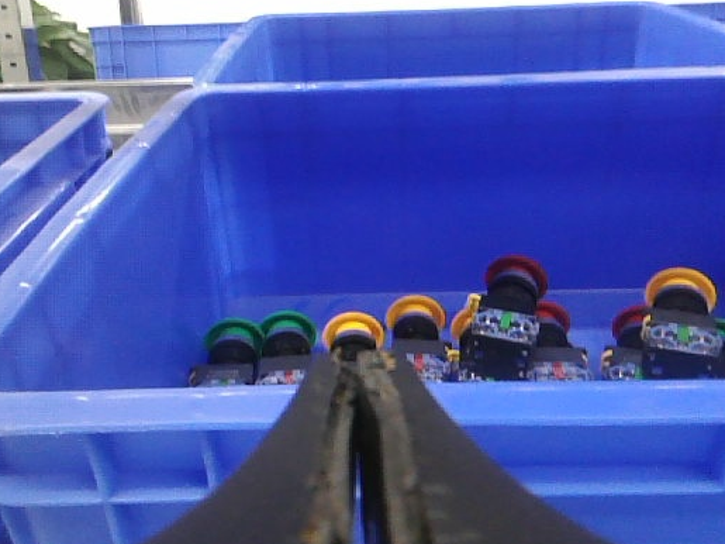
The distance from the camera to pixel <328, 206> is 48.1 centimeters.
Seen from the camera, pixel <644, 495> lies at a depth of 18.7 centimeters.
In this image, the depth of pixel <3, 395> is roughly 18.2 centimeters.
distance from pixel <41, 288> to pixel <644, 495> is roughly 19.6 centimeters
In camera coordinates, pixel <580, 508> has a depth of 19.5 centimeters.
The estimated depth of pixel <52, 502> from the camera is 18.8 centimeters.
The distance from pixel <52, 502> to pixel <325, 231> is 32.1 centimeters.
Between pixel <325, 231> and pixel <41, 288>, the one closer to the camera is pixel <41, 288>.
